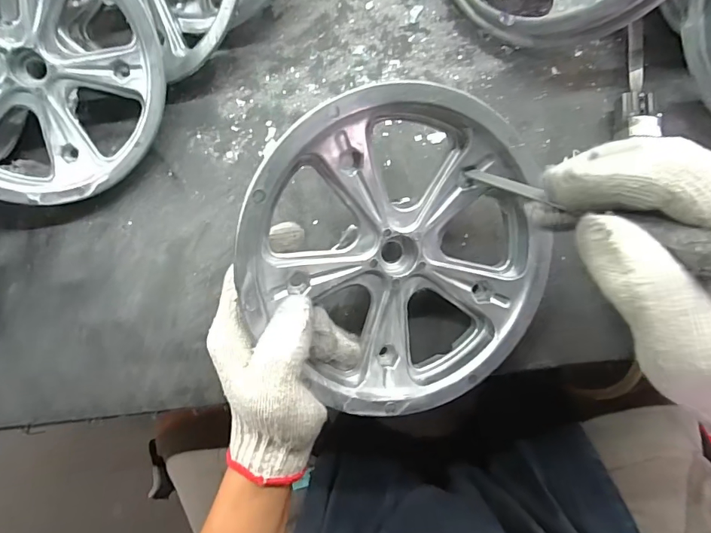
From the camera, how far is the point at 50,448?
3.882 feet

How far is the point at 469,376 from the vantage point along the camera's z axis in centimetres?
32.3

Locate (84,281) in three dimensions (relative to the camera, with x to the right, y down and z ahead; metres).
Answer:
(-0.238, 0.014, 0.387)

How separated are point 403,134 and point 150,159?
228mm

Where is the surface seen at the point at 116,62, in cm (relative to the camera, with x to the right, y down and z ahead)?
(-20.1, -17.2, 37.1)

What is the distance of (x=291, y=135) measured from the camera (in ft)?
0.820

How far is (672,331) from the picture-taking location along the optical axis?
17.2cm

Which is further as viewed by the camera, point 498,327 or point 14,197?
point 14,197

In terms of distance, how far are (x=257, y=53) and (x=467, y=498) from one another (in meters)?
0.468

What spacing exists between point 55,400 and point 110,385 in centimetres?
5.2

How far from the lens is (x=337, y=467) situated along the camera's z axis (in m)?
0.473

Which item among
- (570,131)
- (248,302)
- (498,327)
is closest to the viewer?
(248,302)

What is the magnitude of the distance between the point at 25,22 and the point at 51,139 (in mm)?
90

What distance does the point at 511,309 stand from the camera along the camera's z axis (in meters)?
0.329

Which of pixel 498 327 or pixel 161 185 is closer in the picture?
pixel 498 327

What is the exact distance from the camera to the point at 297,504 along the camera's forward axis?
435 millimetres

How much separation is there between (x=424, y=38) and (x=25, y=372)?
458 millimetres

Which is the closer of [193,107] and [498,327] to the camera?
[498,327]

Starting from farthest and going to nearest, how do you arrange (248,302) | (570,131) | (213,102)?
1. (213,102)
2. (570,131)
3. (248,302)

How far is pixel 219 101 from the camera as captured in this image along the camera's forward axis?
1.321ft

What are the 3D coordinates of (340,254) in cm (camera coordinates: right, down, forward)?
(-1.0, -0.8, 29.9)

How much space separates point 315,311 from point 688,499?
1.250 ft

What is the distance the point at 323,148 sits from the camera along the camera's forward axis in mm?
267
